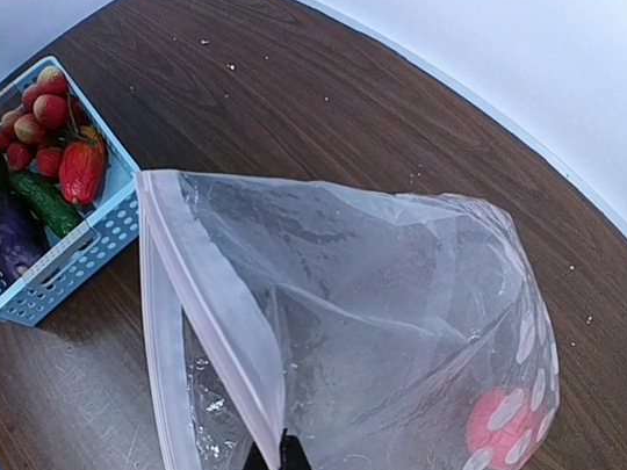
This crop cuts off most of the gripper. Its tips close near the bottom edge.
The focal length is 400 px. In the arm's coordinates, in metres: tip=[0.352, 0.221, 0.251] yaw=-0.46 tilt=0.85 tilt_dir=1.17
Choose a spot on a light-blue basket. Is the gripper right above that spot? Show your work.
Light-blue basket: pixel (22, 301)
Spot straight below the gripper: (302, 428)
Gap right in the picture ≈ -0.254 m
Gap up in the picture ≈ 0.098 m
Picture right, in the arm's axes = (cos(yaw), sin(yaw)) = (cos(-0.46), sin(-0.46)) = (0.896, -0.444)
Picture up, in the arm's axes = (-sin(yaw), cos(yaw)) = (0.444, 0.896)
Move = gap right * picture right + gap up * picture up = -0.254 * (0.896, -0.444) + 0.098 * (0.444, 0.896) = (-0.184, 0.201) m
New position = tip + move = (0.352, 0.221) + (-0.184, 0.201) = (0.168, 0.422) m
Length of the move = sqrt((-0.184)^2 + 0.201^2) = 0.273 m
Lined up (within 0.02 m)? 0.273 >= 0.02, so no
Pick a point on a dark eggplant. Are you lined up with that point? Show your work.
Dark eggplant: pixel (9, 235)
Spot straight below the gripper: (302, 428)
Gap right in the picture ≈ -0.287 m
Gap up in the picture ≈ 0.166 m
Picture right, in the arm's axes = (cos(yaw), sin(yaw)) = (cos(-0.46), sin(-0.46)) = (0.896, -0.444)
Picture up, in the arm's axes = (-sin(yaw), cos(yaw)) = (0.444, 0.896)
Move = gap right * picture right + gap up * picture up = -0.287 * (0.896, -0.444) + 0.166 * (0.444, 0.896) = (-0.183, 0.276) m
New position = tip + move = (0.352, 0.221) + (-0.183, 0.276) = (0.169, 0.497) m
Length of the move = sqrt((-0.183)^2 + 0.276^2) = 0.331 m
Lined up (within 0.02 m)? 0.331 >= 0.02, so no
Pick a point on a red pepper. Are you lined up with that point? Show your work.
Red pepper: pixel (85, 159)
Spot straight below the gripper: (302, 428)
Gap right in the picture ≈ -0.223 m
Gap up in the picture ≈ 0.260 m
Picture right, in the arm's axes = (cos(yaw), sin(yaw)) = (cos(-0.46), sin(-0.46)) = (0.896, -0.444)
Picture up, in the arm's axes = (-sin(yaw), cos(yaw)) = (0.444, 0.896)
Move = gap right * picture right + gap up * picture up = -0.223 * (0.896, -0.444) + 0.260 * (0.444, 0.896) = (-0.084, 0.332) m
New position = tip + move = (0.352, 0.221) + (-0.084, 0.332) = (0.268, 0.553) m
Length of the move = sqrt((-0.084)^2 + 0.332^2) = 0.342 m
Lined up (within 0.02 m)? 0.342 >= 0.02, so no
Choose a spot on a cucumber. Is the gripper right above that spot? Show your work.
Cucumber: pixel (45, 200)
Spot straight below the gripper: (302, 428)
Gap right in the picture ≈ -0.265 m
Gap up in the picture ≈ 0.215 m
Picture right, in the arm's axes = (cos(yaw), sin(yaw)) = (cos(-0.46), sin(-0.46)) = (0.896, -0.444)
Picture up, in the arm's axes = (-sin(yaw), cos(yaw)) = (0.444, 0.896)
Move = gap right * picture right + gap up * picture up = -0.265 * (0.896, -0.444) + 0.215 * (0.444, 0.896) = (-0.142, 0.310) m
New position = tip + move = (0.352, 0.221) + (-0.142, 0.310) = (0.210, 0.531) m
Length of the move = sqrt((-0.142)^2 + 0.310^2) = 0.341 m
Lined up (within 0.02 m)? 0.341 >= 0.02, so no
